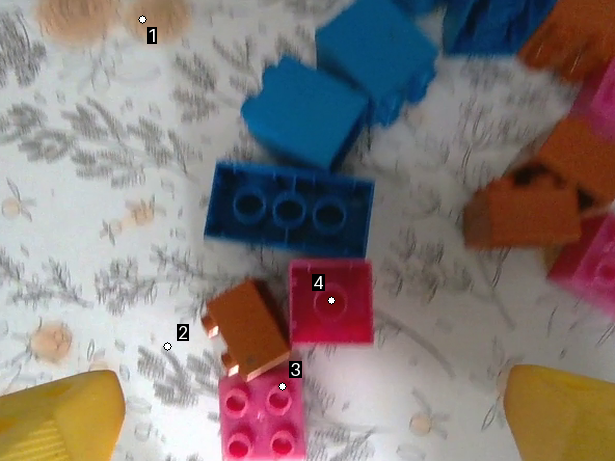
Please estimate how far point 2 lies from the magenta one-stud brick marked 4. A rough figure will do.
8 cm
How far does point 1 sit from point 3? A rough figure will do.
18 cm
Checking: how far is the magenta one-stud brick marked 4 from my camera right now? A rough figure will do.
15 cm
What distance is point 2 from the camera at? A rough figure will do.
18 cm
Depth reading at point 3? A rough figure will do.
15 cm
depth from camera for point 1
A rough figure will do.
20 cm
